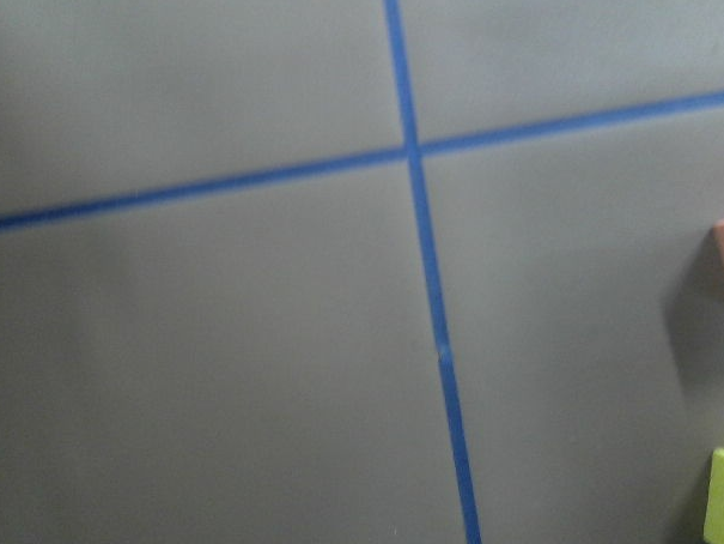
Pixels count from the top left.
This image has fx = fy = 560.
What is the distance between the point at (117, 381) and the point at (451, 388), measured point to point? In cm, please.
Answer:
23.0
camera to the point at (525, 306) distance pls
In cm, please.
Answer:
37.2
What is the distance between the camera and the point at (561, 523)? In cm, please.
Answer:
37.2
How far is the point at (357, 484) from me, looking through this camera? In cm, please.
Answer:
37.9
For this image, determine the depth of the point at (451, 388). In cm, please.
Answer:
37.5
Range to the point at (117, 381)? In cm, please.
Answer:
38.7
